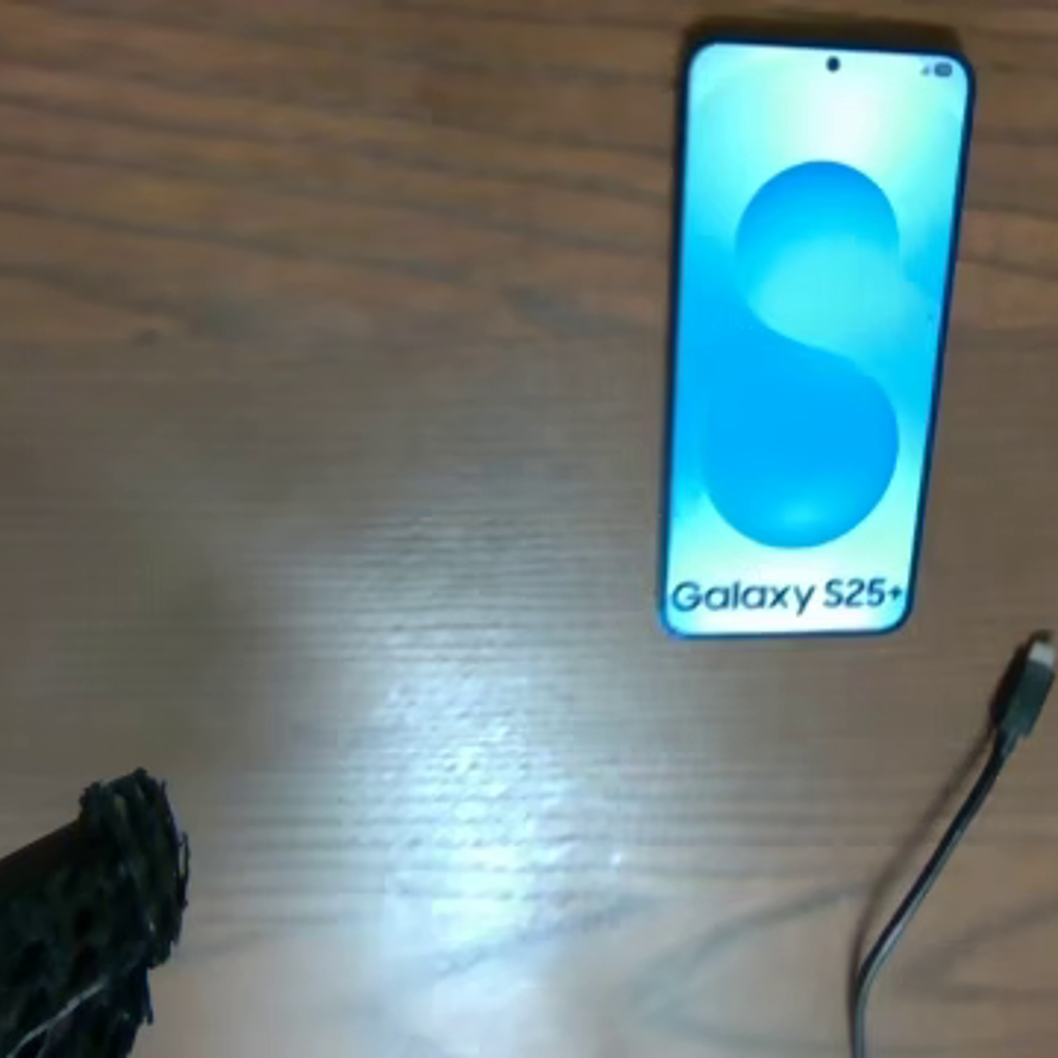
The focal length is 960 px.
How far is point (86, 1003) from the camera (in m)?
0.09
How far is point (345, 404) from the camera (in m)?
0.25
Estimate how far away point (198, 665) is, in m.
0.26
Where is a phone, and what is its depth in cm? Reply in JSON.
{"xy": [827, 127], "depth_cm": 23.7}
